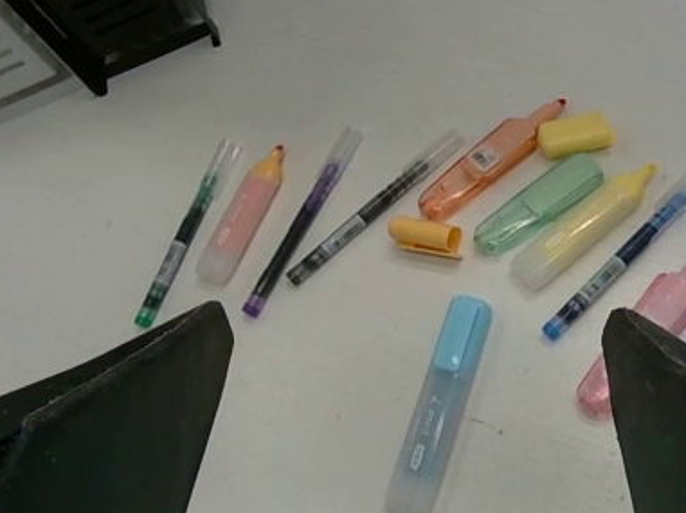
Straight-line range from the fingertips to the loose pens located at (371, 207): 30 cm.
